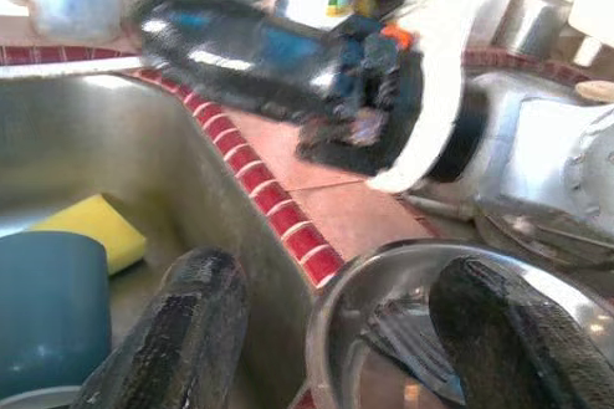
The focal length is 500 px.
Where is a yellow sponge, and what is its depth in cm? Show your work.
Position in the image: (102, 225)
Edge pixels: (63, 211), (143, 256)
Size in the image = sqrt((143 - 63)^2 + (256 - 211)^2) = 92 px
Physical size: about 7.3 cm
Depth = focal length * physical size / size in the image = 500 * 7.3 / 92 = 39.7 cm
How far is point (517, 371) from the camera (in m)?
0.072
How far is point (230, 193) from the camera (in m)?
0.305
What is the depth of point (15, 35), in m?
0.368
